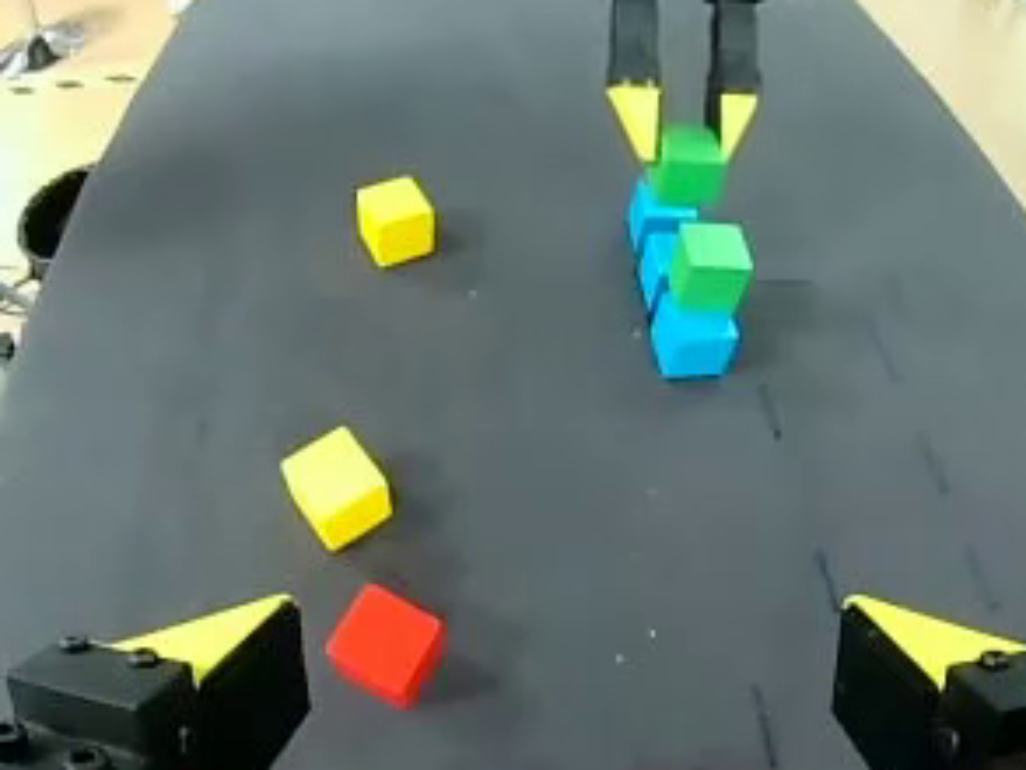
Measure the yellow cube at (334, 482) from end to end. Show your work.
True size ~ 3.8 cm
Edges: (311, 443), (364, 530)
Apparent size = sqrt((364 - 311)**2 + (530 - 443)**2) = 102 px
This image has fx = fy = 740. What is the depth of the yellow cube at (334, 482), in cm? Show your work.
Distance from the camera = focal length * true size / apparent size = 740 * 3.8 / 102 = 27.6 cm
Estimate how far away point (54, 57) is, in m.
1.788
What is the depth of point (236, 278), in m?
0.350
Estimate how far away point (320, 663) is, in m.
0.242
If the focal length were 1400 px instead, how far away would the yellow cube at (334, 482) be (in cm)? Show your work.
Distance from the camera = focal length * true size / apparent size = 1400 * 3.8 / 102 = 52.2 cm
